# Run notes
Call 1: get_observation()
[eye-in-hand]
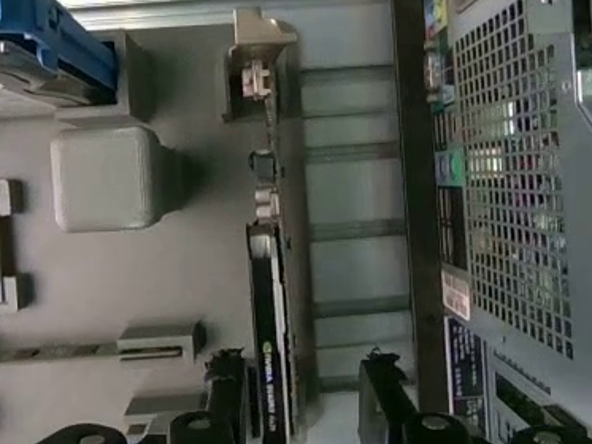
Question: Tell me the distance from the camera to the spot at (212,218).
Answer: About 31.4cm

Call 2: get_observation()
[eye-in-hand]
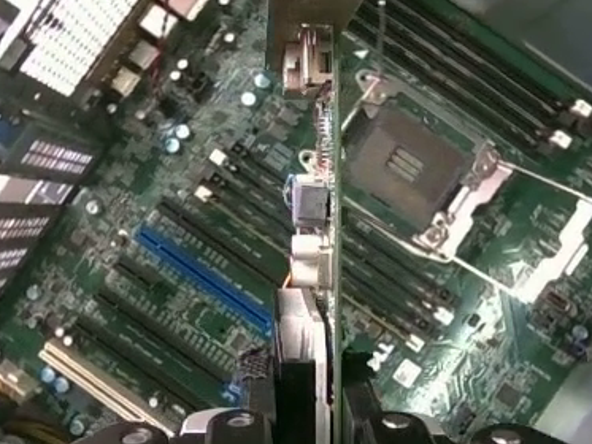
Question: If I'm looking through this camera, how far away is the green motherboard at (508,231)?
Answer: About 35.6cm

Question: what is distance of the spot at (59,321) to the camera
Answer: About 35.0cm

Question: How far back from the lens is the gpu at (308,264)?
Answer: About 15.4cm

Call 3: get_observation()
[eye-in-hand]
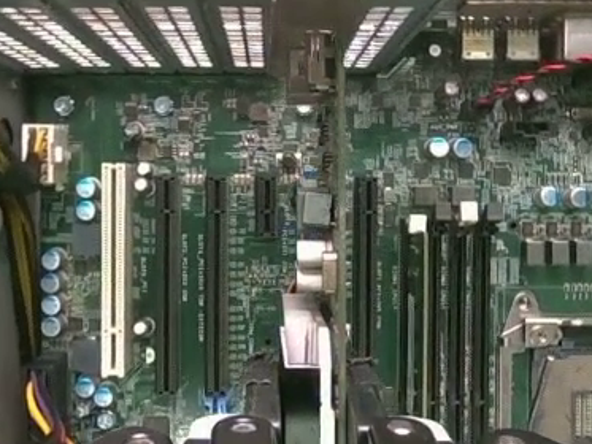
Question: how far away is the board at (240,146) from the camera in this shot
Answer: About 26.0cm

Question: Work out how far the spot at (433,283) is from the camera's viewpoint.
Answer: About 26.0cm

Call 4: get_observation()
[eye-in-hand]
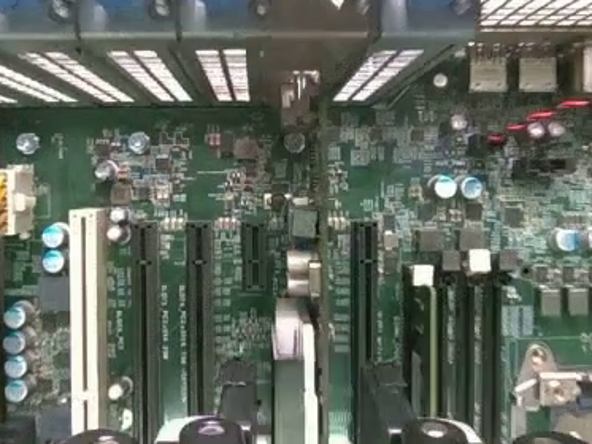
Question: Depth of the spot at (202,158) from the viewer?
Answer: About 23.4cm

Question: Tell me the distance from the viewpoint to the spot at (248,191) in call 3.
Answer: About 26.0cm

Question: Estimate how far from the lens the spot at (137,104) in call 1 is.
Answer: About 28.1cm

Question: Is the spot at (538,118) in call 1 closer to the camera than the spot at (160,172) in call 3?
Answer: Yes

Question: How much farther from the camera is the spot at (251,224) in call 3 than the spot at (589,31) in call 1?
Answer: 9.0cm

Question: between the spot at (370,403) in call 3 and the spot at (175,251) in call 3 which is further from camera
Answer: The spot at (175,251) in call 3

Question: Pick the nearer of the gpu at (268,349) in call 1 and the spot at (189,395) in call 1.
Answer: The gpu at (268,349) in call 1

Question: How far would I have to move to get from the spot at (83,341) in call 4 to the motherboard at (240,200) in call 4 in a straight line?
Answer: About 7.6cm

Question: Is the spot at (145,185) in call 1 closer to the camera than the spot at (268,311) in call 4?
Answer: Yes

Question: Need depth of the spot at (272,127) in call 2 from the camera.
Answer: About 34.6cm

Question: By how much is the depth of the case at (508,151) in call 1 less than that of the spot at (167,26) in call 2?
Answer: 10.1cm

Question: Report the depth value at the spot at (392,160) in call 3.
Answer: About 26.3cm

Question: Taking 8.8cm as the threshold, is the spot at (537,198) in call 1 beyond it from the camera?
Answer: Yes

